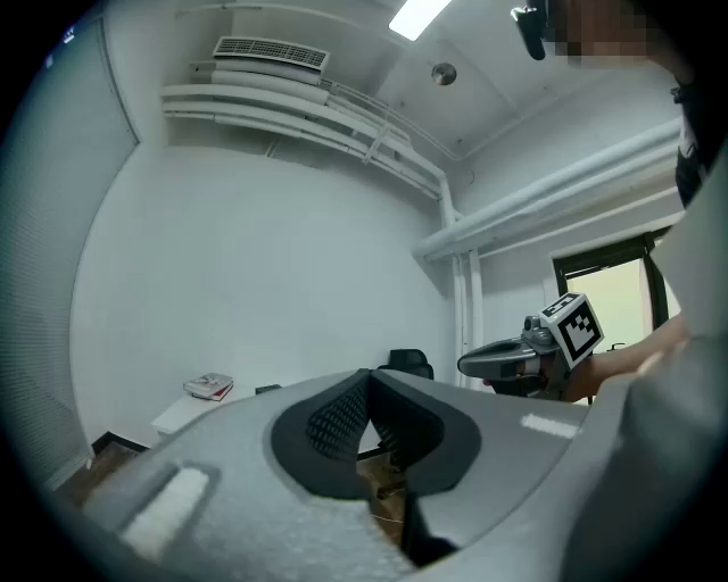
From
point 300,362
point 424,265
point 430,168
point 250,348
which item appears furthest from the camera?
point 424,265

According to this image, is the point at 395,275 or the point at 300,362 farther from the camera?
the point at 395,275

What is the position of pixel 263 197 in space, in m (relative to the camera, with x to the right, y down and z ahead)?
(-0.826, -0.744, 1.175)

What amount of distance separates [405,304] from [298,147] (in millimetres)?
1927

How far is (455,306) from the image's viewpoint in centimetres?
154.8

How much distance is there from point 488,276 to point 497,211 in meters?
0.652

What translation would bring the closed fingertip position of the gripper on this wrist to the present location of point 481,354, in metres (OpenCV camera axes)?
(0.170, 0.047, 0.114)

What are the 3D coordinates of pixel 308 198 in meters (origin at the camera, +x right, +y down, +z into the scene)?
(-0.493, -0.790, 1.356)

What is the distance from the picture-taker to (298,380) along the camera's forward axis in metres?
1.101

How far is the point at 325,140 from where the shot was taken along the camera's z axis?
1197 millimetres

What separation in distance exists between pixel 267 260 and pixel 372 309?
91.8 cm

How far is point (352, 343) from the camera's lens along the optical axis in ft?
4.372

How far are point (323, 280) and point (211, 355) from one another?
96.6cm

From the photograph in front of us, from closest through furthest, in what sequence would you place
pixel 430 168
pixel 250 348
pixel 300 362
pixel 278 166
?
pixel 250 348 → pixel 300 362 → pixel 278 166 → pixel 430 168

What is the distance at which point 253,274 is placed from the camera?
1080 millimetres

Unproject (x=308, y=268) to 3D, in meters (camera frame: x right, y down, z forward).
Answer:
(-0.433, -0.153, 1.271)

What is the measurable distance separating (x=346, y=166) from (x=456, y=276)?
1625 millimetres

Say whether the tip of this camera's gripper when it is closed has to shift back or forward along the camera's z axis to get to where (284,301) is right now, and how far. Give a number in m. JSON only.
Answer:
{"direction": "forward", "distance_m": 1.046}

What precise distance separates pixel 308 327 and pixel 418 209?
6.044 feet

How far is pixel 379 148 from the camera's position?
1.387 m

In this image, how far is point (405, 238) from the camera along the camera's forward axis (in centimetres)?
179.1

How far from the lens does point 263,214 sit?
1163mm

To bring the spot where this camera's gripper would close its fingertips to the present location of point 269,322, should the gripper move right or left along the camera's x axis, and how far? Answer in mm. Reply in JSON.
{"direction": "left", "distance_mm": 673}

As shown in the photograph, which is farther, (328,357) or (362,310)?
(362,310)

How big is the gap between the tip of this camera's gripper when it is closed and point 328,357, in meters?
1.246

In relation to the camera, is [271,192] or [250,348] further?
[271,192]

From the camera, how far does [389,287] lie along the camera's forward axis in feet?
5.206
